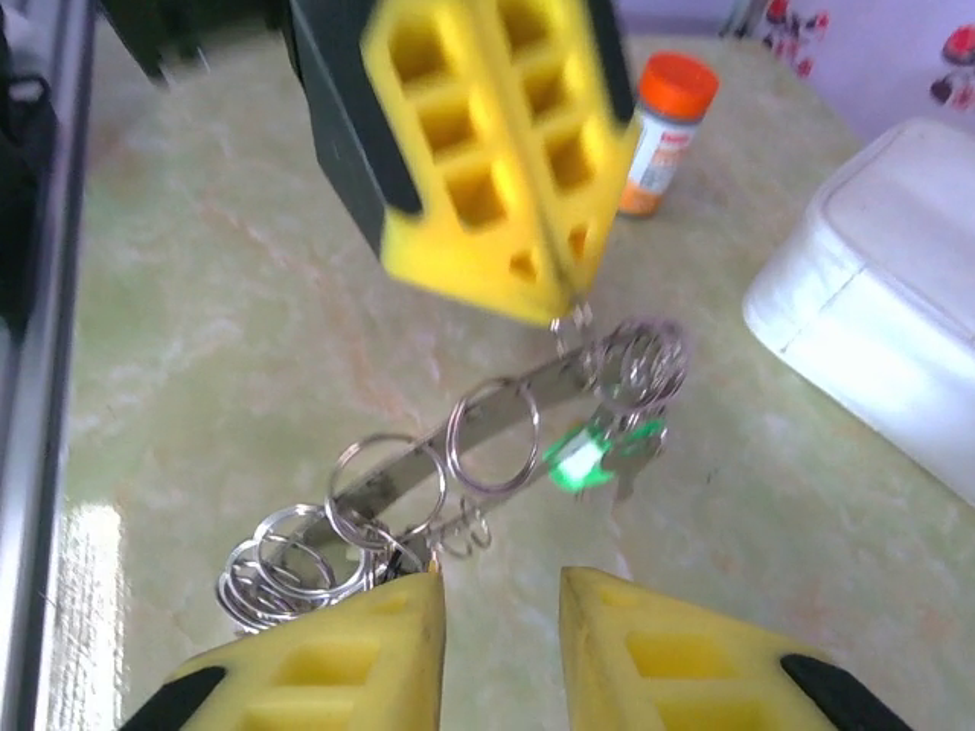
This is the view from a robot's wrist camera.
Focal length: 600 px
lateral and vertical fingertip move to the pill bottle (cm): right: 12 and up: 8
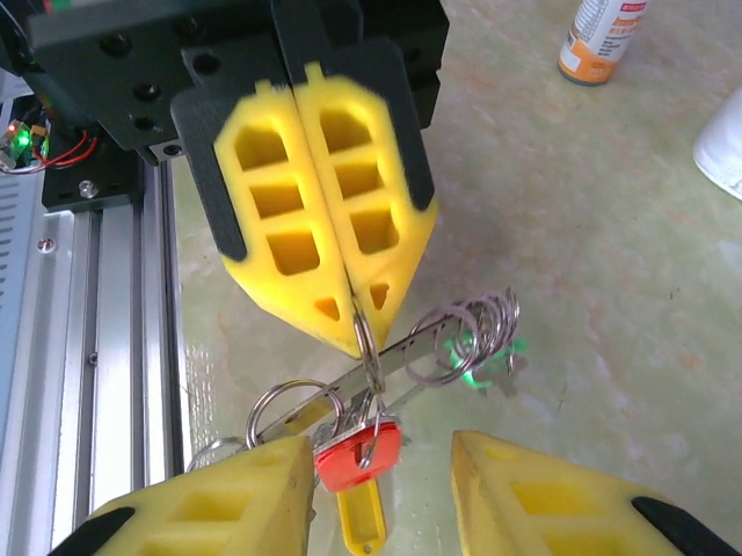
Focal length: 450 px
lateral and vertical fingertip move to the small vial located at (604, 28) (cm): right: 19 and up: 11
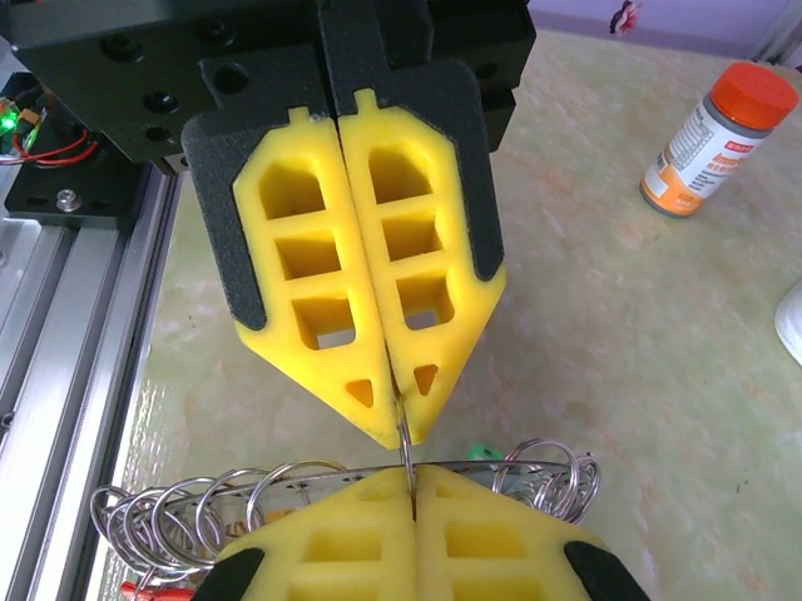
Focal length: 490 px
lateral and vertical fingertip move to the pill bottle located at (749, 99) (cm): right: 23 and up: 6
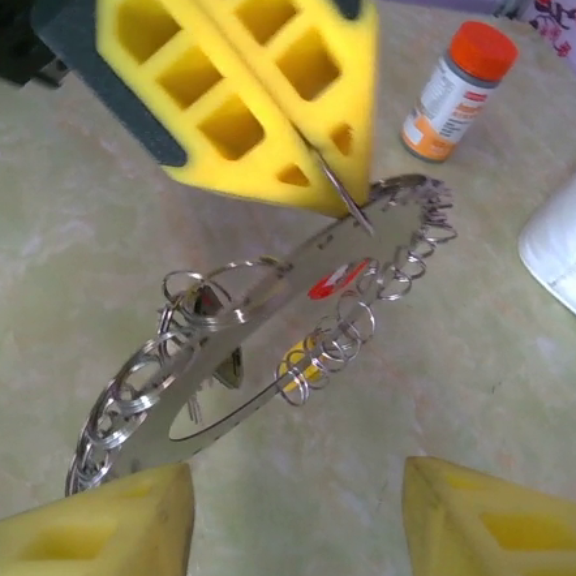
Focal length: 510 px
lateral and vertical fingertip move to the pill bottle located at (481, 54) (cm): right: 14 and up: 7
